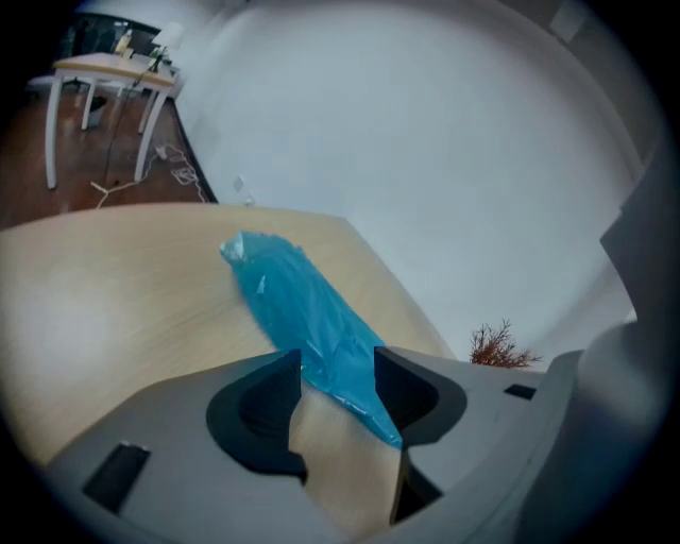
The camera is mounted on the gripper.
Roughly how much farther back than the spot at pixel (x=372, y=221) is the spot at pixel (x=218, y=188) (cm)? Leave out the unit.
33.9
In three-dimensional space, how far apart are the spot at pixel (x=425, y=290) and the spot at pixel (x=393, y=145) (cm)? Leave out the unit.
67.3
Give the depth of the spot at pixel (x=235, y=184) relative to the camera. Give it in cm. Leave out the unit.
96.4
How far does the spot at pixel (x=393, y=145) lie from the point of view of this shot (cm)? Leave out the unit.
58.7
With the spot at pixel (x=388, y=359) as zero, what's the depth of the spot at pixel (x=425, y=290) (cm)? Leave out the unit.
59.7
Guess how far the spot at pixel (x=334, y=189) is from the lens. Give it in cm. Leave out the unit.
73.2
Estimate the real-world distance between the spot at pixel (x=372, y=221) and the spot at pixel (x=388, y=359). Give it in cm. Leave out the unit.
68.4
